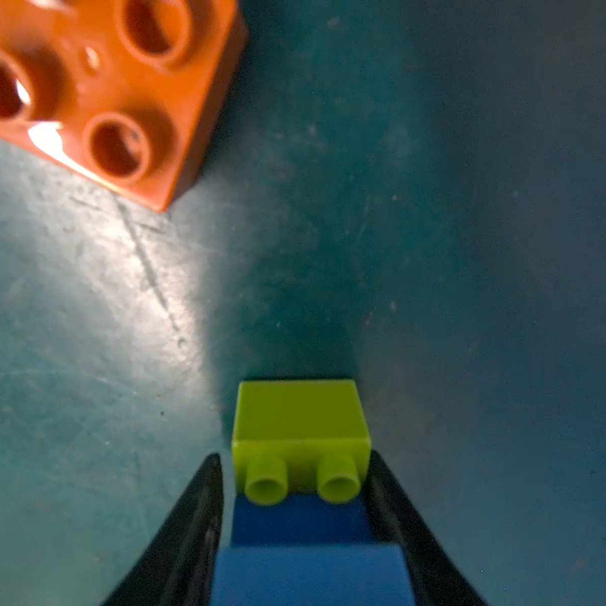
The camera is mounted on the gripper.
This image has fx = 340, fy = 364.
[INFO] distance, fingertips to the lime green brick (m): 0.027
